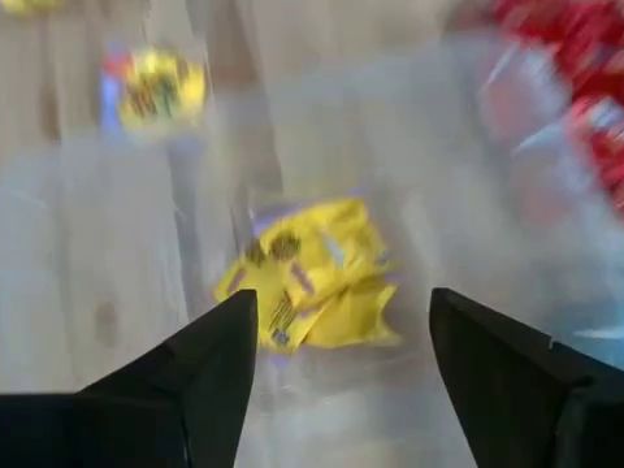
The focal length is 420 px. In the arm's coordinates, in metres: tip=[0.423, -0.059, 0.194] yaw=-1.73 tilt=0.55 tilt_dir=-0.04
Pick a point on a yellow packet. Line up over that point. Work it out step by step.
Yellow packet: pixel (349, 325)
Spot straight below the gripper: (344, 309)
Gap right in the image ≈ 0.004 m
Gap up in the image ≈ -0.012 m
Image right, in the arm's axes = (cos(yaw), sin(yaw)) = (cos(-1.73), sin(-1.73)) = (-0.159, -0.987)
Image up, in the arm's axes = (-sin(yaw), cos(yaw)) = (0.987, -0.159)
Move = gap right × image right + gap up × image up = 0.004 × (-0.159, -0.987) + (-0.012) × (0.987, -0.159) = (-0.012, -0.002) m
Goal = tip + move = (0.423, -0.059) + (-0.012, -0.002) = (0.411, -0.061) m
Length of the move = √((-0.012)² + (-0.002)²) = 0.012 m
Lined up to begin with (within 0.02 m)? 0.012 < 0.02, so yes
